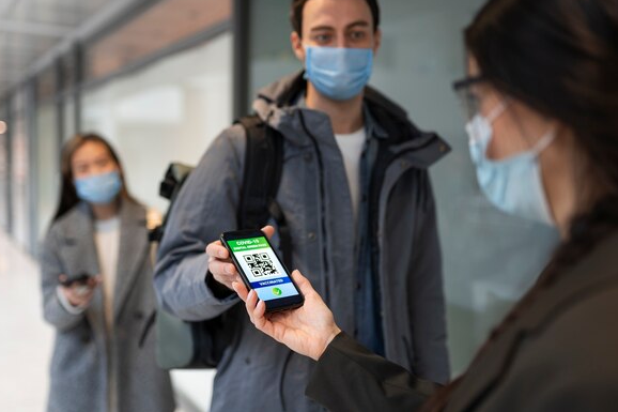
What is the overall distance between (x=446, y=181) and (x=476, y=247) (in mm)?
264

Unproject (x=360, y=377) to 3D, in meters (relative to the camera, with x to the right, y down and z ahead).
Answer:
(0.09, 0.29, 0.94)

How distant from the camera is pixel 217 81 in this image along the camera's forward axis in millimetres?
3286

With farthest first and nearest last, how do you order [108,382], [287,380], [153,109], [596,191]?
[153,109] > [108,382] > [287,380] > [596,191]

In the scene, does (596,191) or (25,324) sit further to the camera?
(25,324)

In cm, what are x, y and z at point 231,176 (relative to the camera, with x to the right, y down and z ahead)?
(-18, -7, 131)

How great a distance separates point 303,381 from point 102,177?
1.27m

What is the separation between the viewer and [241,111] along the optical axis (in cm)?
290

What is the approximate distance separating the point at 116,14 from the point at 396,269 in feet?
14.0

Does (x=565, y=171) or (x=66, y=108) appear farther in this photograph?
(x=66, y=108)

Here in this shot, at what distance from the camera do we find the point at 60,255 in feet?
6.64

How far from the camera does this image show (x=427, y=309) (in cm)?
151

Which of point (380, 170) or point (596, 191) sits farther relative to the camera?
point (380, 170)

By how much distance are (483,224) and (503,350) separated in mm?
1359

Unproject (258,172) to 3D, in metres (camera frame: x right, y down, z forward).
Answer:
(-0.12, -0.08, 1.32)

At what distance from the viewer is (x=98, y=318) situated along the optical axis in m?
2.01

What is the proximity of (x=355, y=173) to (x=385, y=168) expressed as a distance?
86 mm

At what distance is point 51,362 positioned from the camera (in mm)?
1962

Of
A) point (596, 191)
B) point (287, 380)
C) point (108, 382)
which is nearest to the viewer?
point (596, 191)

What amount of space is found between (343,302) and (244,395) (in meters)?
0.32

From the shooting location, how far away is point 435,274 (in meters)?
1.52

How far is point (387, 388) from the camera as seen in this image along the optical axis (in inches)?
36.8

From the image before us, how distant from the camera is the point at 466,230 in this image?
1.97 m
